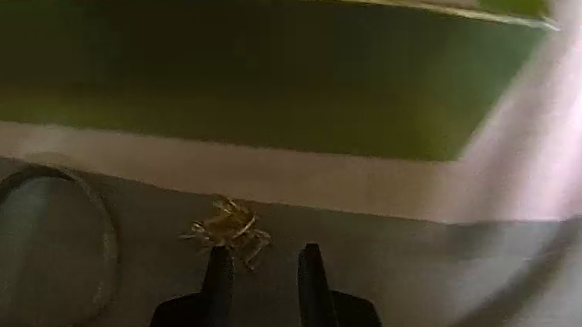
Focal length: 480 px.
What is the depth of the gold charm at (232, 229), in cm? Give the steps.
True size ≈ 2.0 cm
Edges: (206, 218), (267, 245)
Size in pixels = sqrt((267 - 206)^2 + (245 - 218)^2) = 67 px
Distance from the camera = focal length * true size / size in pixels = 480 * 2.0 / 67 = 14.3 cm
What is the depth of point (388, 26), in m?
0.090
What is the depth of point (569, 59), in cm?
15.3
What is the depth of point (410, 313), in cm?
12.7
